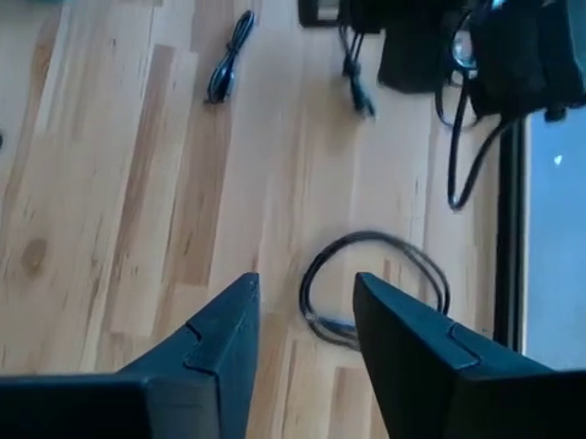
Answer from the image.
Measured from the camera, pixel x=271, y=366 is 0.381 metres away.
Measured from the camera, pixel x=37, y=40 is 0.360 metres away.
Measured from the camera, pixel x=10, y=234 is 0.332 metres away.
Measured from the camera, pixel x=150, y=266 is 0.362 metres away.
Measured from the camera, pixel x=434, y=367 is 0.064 metres away.
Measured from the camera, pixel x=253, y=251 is 0.391 metres away.
